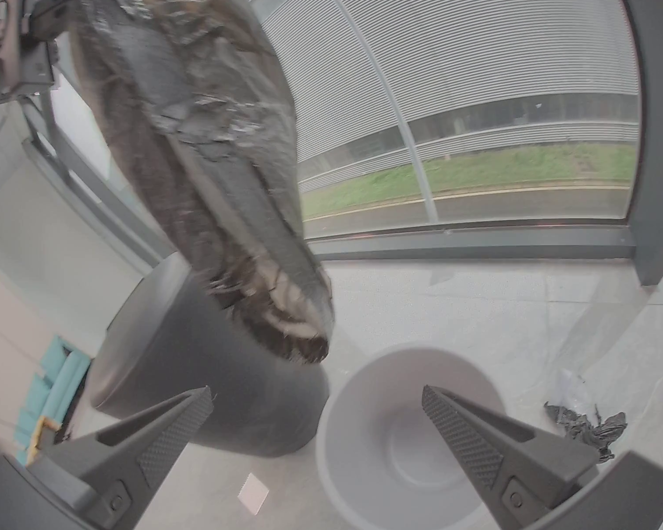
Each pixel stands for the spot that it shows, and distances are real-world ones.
**Question:** What's the straight distance from the spot at (326, 370) over to the spot at (431, 175)?
**Answer:** 58.0 centimetres.

**Question:** Let me know the depth of the spot at (493, 312).
**Answer:** 46.0 centimetres.

**Question:** distance the spot at (363, 203) and the spot at (493, 312)
**Answer:** 47.7 centimetres.

**Question:** How far is the spot at (431, 175) from me, looking through this camera?
**Answer:** 53.9 centimetres.

